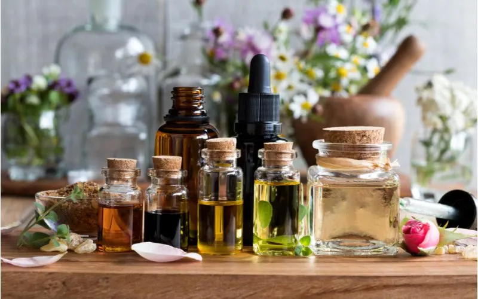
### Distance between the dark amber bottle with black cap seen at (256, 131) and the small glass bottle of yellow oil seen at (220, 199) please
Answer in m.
approximately 0.042 m

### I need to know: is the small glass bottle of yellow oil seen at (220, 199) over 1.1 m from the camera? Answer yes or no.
no

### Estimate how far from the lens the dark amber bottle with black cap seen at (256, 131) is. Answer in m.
approximately 0.521 m

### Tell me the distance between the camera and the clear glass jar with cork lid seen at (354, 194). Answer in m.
approximately 0.503 m

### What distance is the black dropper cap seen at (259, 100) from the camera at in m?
approximately 0.521 m

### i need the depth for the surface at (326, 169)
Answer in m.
approximately 0.511 m

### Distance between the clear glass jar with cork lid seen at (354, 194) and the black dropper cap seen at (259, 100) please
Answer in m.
approximately 0.068 m

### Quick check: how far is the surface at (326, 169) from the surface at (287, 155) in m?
approximately 0.022 m

